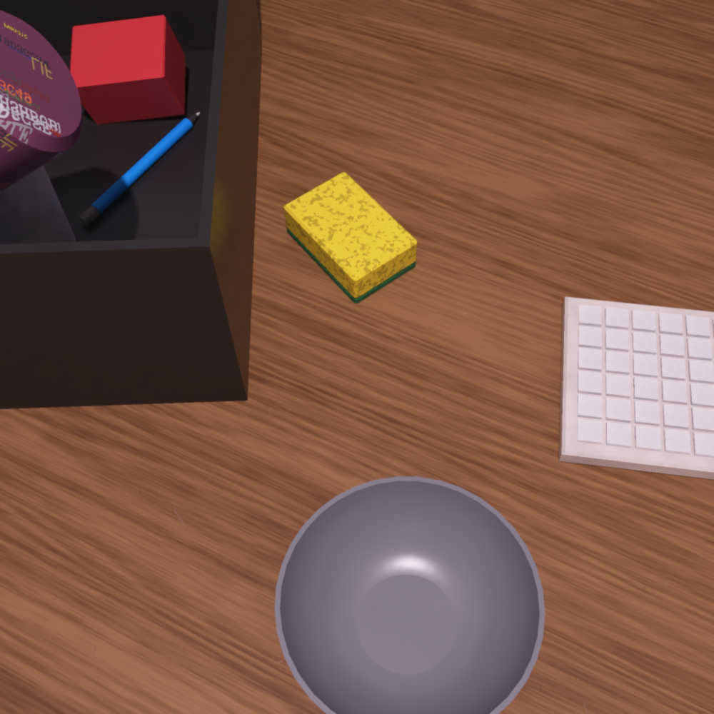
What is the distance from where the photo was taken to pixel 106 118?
0.764 metres

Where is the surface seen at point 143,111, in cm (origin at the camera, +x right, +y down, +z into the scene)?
(-18.2, -21.0, 75.6)

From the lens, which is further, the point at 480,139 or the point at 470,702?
the point at 480,139

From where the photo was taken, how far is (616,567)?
556 millimetres

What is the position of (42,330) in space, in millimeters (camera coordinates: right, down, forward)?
(-193, -16, 544)

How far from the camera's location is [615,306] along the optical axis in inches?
25.43

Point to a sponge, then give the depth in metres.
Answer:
(350,236), 0.663 metres

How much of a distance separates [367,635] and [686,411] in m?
0.260

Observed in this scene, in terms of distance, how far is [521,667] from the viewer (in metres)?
0.485

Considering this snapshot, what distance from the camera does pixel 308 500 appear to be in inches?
22.99

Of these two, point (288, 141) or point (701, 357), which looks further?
point (288, 141)

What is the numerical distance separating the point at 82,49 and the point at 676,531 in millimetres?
587

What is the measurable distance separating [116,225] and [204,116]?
0.137 metres

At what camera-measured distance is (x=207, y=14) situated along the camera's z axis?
2.591 feet

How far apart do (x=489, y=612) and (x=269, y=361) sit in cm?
23.5

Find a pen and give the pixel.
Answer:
(137, 171)

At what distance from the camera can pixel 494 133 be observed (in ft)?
2.501

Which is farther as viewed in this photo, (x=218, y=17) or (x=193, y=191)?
(x=193, y=191)

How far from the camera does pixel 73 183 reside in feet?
2.412
